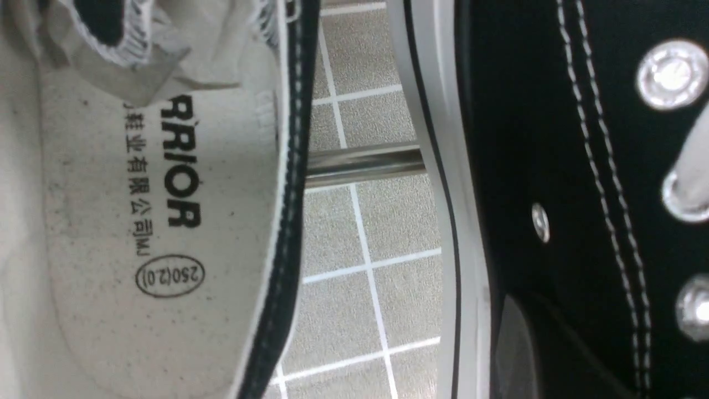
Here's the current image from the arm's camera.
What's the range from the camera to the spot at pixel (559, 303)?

10.4 cm

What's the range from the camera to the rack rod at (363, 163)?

23.4 cm

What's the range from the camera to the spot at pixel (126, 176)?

12.7 cm

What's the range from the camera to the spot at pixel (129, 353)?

12.7 cm

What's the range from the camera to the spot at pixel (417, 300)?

23.3 cm

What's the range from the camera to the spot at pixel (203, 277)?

12.9 cm

